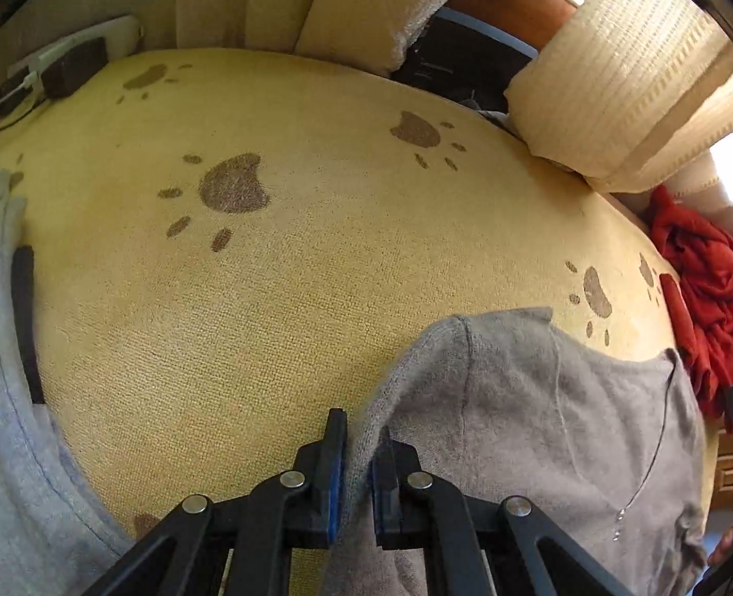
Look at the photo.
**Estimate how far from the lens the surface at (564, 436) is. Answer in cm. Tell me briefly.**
The depth of the surface at (564, 436) is 14.3 centimeters.

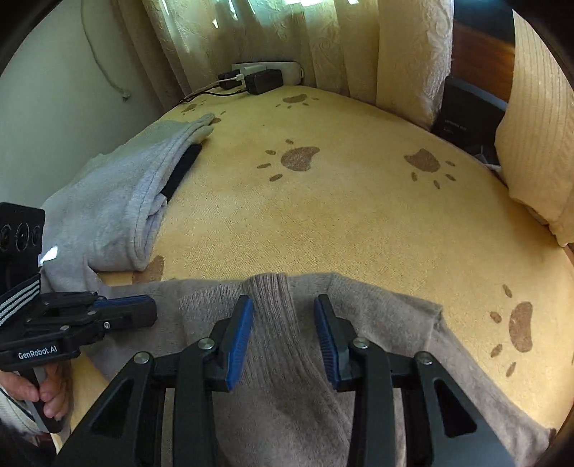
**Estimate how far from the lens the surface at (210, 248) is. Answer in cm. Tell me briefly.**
The depth of the surface at (210, 248) is 17.3 centimeters.

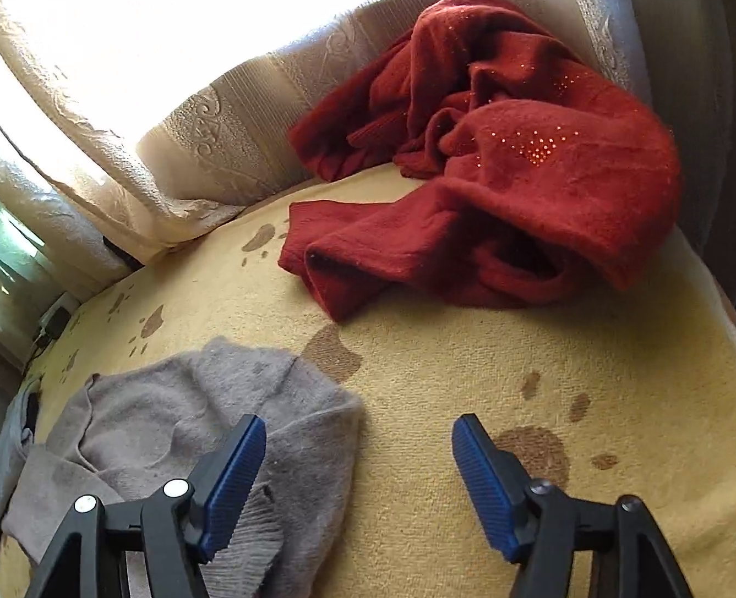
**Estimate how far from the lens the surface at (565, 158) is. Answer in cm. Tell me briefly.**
The depth of the surface at (565, 158) is 11.4 centimeters.

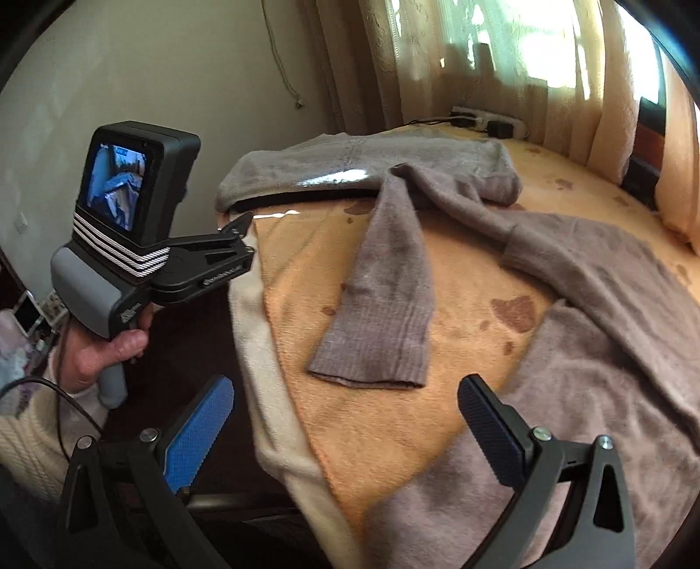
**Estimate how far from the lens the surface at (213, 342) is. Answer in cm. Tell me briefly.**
The depth of the surface at (213, 342) is 121.0 centimeters.

